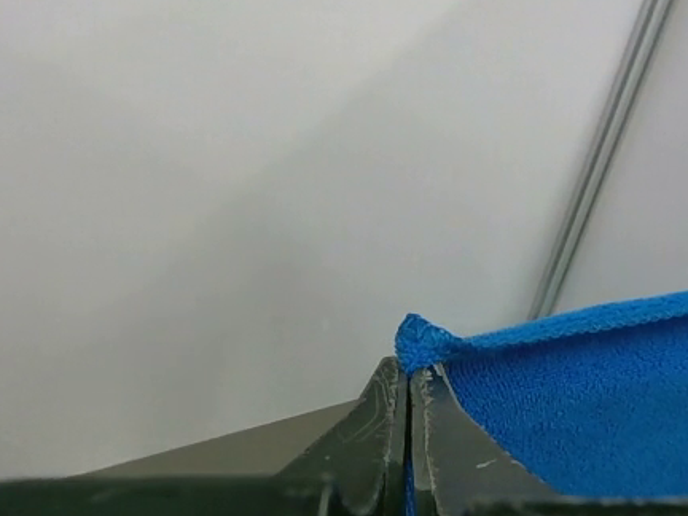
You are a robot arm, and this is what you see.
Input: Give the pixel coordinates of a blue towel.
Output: (653, 389)
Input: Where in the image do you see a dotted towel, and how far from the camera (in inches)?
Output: Can't see any dotted towel
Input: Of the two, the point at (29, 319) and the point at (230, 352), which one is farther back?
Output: The point at (230, 352)
